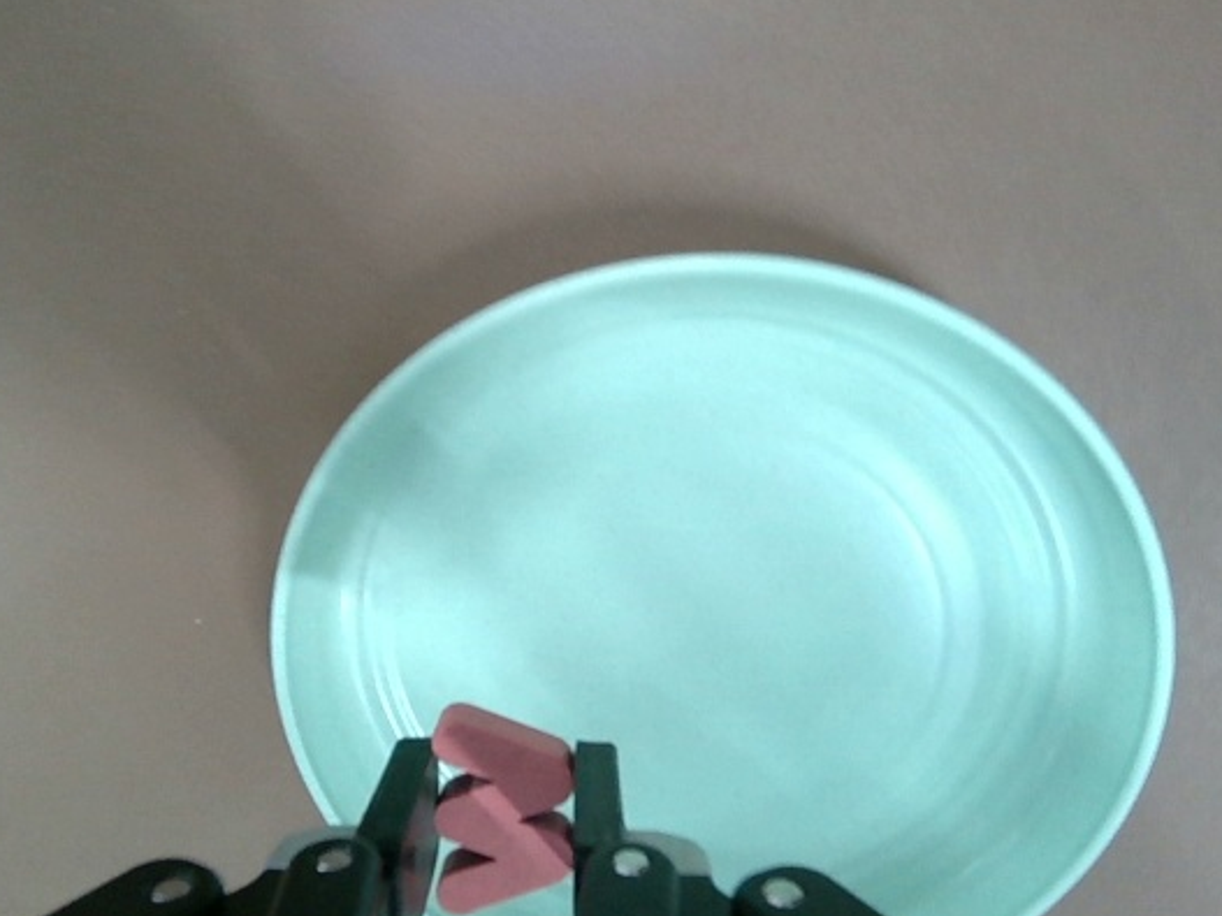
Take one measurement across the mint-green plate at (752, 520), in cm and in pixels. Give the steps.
Real size ≈ 18.5 cm
Opposite edges: (311, 482), (1168, 676)
Apparent size = √((1168 - 311)² + (676 - 482)²) = 879 px
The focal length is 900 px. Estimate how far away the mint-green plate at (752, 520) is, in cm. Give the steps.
Depth = focal length × real size / apparent size = 900 × 18.5 / 879 = 18.9 cm
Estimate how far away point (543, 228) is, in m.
0.194
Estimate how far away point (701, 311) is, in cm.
18.2
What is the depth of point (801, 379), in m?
0.193
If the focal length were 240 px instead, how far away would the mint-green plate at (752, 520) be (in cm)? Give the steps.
Depth = focal length × real size / apparent size = 240 × 18.5 / 879 = 5.1 cm
